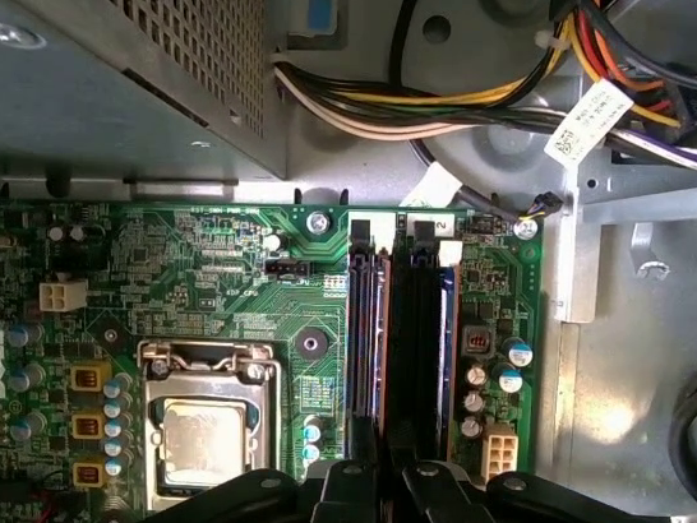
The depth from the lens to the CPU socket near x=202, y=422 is 0.180 metres.
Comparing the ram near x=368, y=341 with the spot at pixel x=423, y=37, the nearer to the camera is the ram near x=368, y=341.
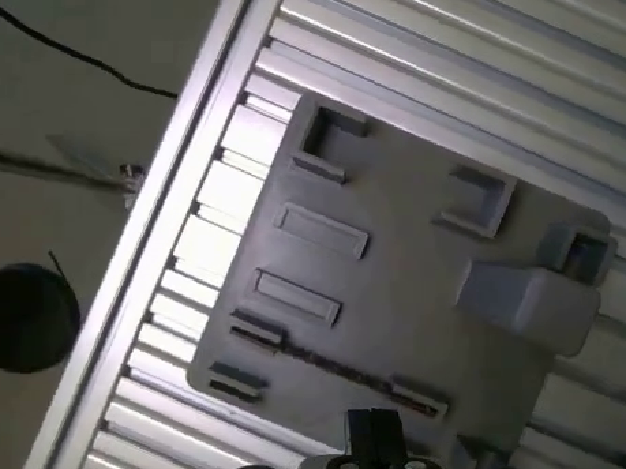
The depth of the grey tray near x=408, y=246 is 0.345 metres.
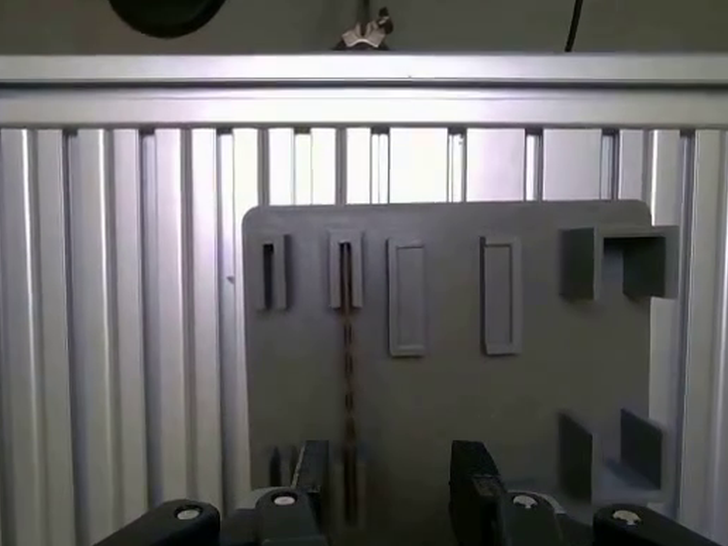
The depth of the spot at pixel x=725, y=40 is 1.115 metres.
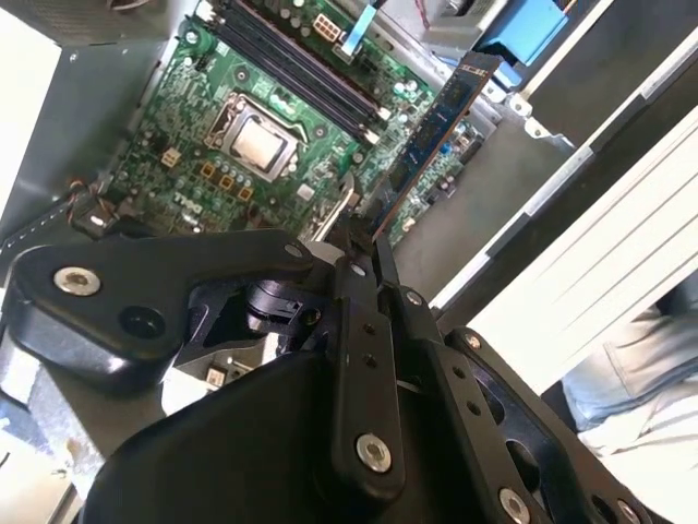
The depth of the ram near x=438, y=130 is 0.141 metres.
